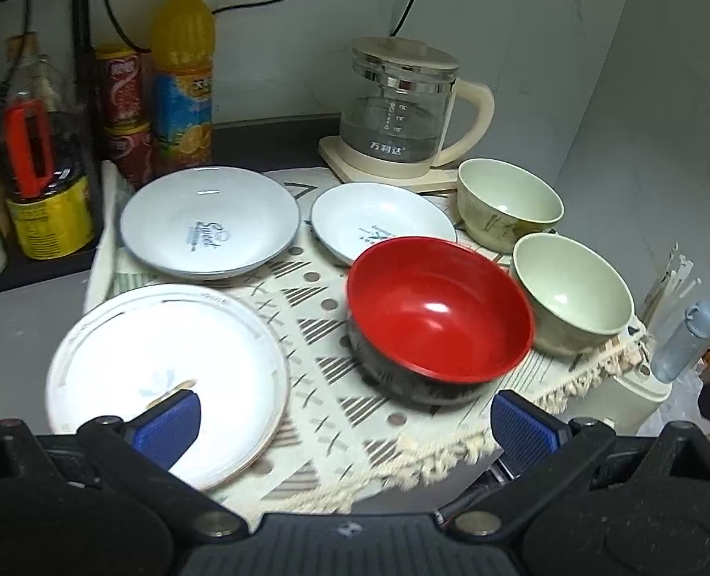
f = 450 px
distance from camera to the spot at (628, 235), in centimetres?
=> around 104.7 cm
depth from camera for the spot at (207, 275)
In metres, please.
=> around 0.417 m
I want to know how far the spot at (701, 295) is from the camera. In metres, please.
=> around 0.874 m
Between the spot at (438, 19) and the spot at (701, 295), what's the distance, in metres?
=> around 0.899 m
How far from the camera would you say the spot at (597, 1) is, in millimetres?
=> around 787 mm
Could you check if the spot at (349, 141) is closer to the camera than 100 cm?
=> yep
